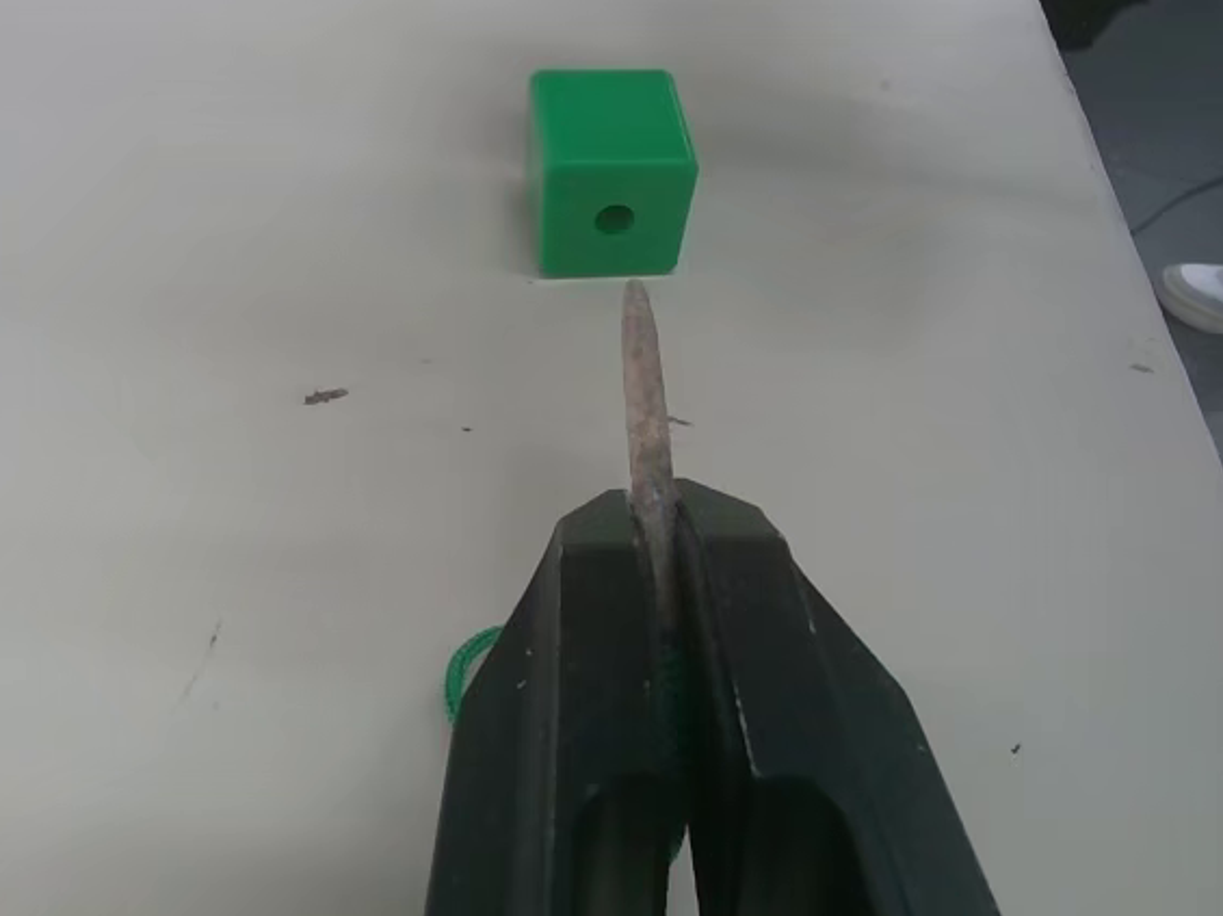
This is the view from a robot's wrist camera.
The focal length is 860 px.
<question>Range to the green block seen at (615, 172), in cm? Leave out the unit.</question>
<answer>15.1</answer>
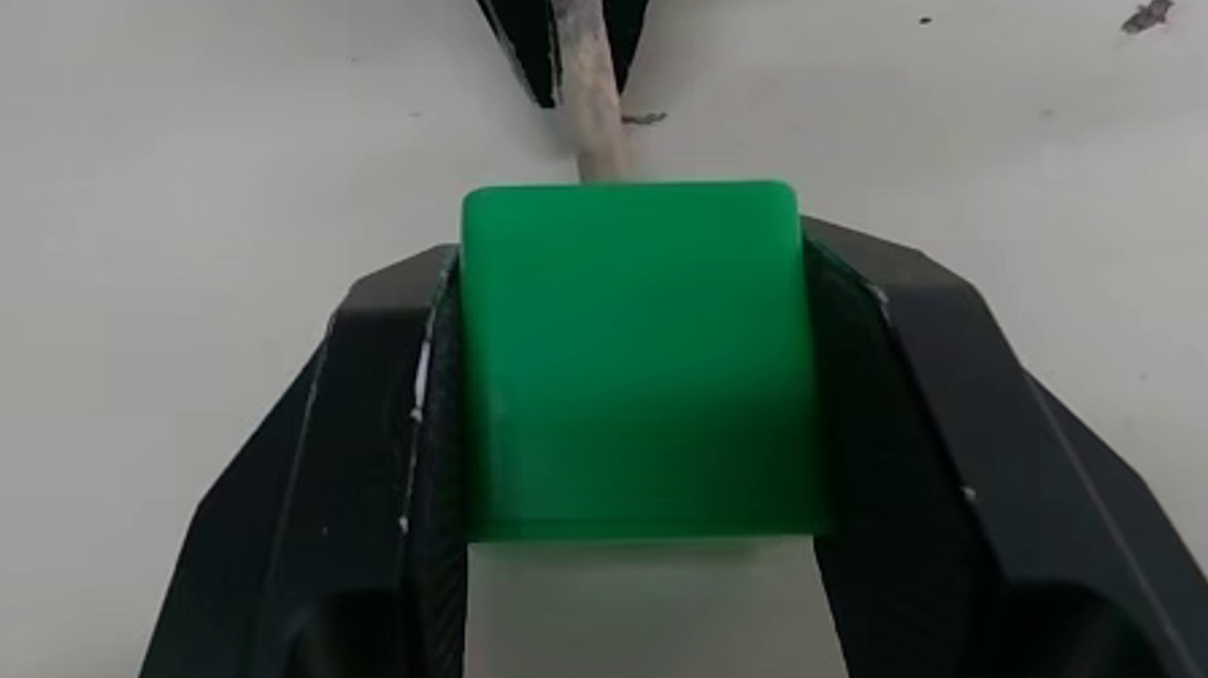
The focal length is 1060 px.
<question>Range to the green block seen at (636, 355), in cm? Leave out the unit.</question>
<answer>8.1</answer>
